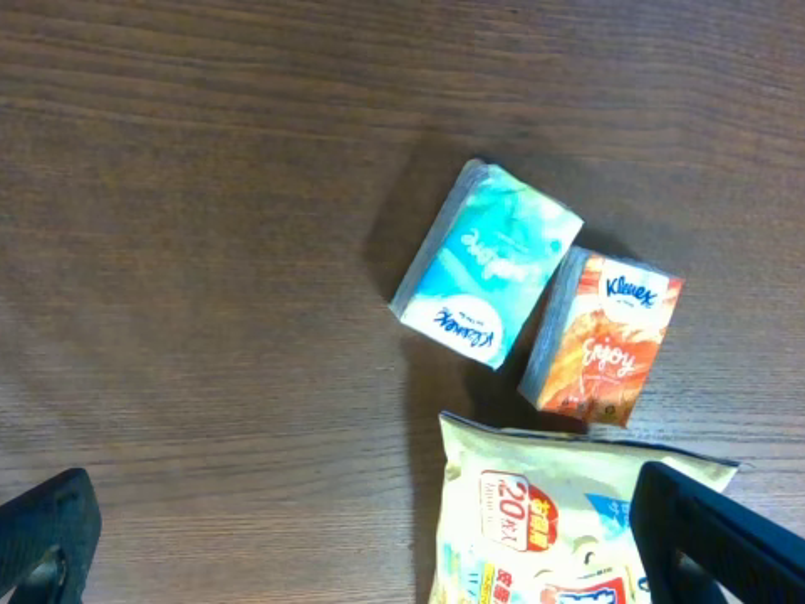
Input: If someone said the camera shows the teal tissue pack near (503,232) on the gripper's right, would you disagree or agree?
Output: agree
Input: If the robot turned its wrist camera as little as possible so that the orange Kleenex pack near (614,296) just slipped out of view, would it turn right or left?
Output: left
